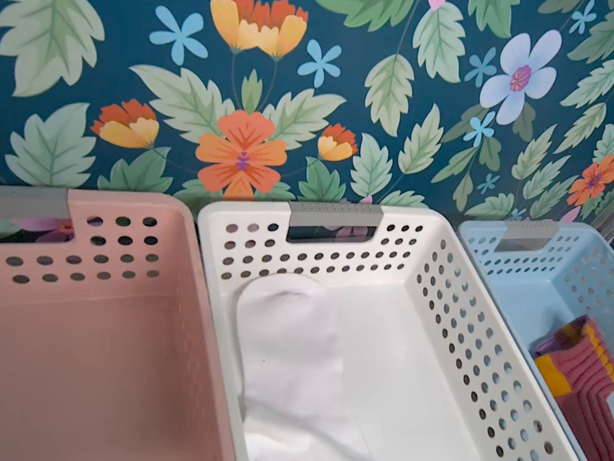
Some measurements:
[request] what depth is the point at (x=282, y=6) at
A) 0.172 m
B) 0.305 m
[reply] B
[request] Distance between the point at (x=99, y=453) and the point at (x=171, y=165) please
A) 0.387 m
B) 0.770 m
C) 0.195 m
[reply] C
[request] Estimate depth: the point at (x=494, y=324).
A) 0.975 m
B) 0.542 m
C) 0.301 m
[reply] C
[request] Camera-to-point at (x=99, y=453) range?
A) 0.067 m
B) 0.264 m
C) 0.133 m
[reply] B
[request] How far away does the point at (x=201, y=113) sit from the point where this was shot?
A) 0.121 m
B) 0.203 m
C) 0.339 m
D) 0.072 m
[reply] C
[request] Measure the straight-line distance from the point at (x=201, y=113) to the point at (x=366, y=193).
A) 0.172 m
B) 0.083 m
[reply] A
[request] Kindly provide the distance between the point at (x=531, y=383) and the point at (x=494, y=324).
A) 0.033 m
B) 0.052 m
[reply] B
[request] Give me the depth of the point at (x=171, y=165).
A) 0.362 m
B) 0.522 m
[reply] A
